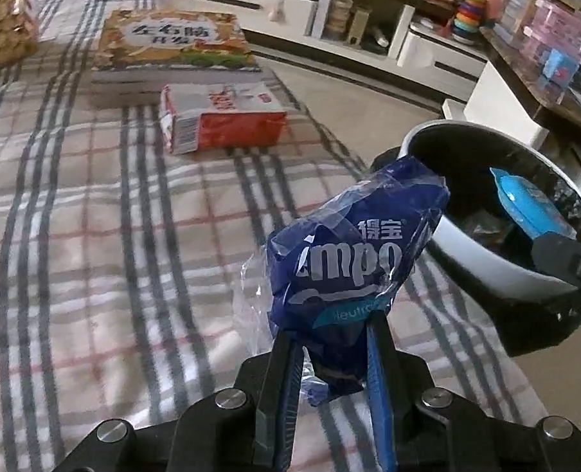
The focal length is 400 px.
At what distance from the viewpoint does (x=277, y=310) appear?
4.19 inches

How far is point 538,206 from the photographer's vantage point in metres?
0.163

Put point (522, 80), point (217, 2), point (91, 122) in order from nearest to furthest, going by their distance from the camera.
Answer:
point (91, 122), point (522, 80), point (217, 2)

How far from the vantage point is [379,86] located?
1610 mm

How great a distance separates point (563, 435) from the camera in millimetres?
57

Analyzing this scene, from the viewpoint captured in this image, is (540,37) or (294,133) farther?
(540,37)

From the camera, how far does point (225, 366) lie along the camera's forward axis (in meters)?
0.174

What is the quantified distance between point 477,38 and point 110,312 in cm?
170.7

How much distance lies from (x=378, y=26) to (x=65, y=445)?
1871 millimetres

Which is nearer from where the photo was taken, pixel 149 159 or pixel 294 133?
pixel 149 159

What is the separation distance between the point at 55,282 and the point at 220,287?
0.093 meters

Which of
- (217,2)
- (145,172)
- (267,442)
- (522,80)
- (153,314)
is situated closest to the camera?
(267,442)

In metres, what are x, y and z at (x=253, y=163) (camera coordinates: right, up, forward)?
(-0.026, 0.049, 0.268)

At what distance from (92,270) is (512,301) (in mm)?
258

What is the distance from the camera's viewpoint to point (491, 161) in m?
0.368

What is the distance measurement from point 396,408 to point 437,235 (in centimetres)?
19.4

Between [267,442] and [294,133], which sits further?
[294,133]

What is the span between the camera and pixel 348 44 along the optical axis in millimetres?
1600

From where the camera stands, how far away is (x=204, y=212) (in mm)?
237

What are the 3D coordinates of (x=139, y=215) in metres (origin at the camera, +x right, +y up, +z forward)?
(-0.091, 0.012, 0.227)

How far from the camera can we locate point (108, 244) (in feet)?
0.688

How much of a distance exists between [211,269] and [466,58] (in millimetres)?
1632

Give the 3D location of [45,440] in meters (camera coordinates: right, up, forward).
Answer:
(-0.112, -0.090, 0.134)
